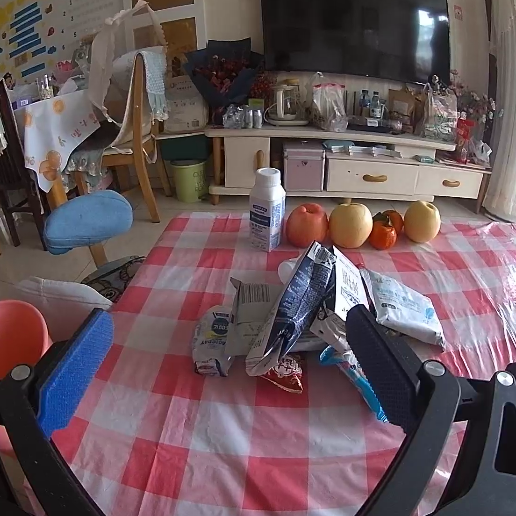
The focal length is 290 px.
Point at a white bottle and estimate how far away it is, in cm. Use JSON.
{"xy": [268, 210], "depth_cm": 44.7}
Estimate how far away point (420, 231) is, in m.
0.46
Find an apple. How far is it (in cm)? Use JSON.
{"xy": [307, 224], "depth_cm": 46.3}
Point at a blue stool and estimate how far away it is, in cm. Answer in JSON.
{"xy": [88, 219], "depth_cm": 69.1}
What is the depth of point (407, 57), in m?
1.26
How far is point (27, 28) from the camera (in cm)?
142.5
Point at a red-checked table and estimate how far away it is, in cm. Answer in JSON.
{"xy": [230, 458], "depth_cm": 20.0}
